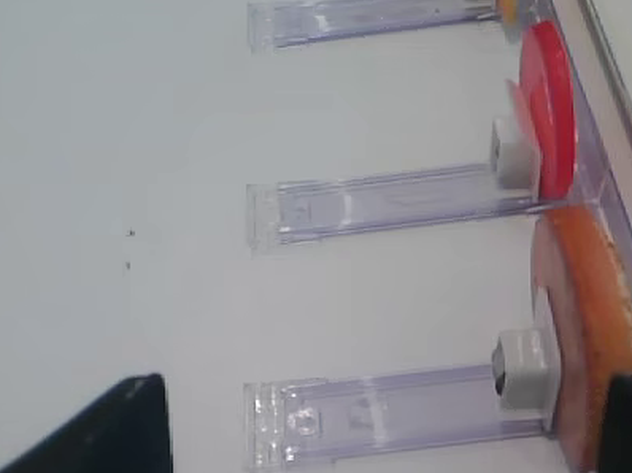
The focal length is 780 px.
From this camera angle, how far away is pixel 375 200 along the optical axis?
1.299ft

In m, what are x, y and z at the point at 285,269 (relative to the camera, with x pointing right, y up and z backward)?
(-0.015, -0.016, -0.380)

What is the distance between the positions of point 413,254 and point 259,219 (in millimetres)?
82

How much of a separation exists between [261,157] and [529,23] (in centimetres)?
18.1

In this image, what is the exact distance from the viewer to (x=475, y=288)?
358 millimetres

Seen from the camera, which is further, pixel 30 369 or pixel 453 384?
pixel 30 369

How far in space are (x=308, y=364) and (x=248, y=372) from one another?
0.027 meters

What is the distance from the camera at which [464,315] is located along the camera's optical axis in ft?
1.149

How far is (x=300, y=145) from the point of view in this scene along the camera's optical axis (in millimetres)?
427

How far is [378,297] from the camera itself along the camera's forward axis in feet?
1.188

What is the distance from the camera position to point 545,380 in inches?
11.14

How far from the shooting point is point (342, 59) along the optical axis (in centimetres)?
46.4

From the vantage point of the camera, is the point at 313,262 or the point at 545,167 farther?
the point at 313,262

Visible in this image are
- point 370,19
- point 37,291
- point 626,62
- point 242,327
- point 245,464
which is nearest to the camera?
point 245,464

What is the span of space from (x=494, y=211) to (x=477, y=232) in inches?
0.59

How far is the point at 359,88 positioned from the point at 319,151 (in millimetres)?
53

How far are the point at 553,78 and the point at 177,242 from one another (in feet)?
0.653

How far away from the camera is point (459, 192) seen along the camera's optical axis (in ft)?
1.282

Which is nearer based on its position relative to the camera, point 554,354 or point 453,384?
point 554,354

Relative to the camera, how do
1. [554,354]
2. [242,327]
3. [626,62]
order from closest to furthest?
[554,354] → [242,327] → [626,62]

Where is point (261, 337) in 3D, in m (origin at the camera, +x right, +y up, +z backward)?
(-0.025, -0.046, -0.359)

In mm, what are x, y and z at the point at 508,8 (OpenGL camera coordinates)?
(111, 131, -441)

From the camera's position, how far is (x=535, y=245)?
0.976 ft
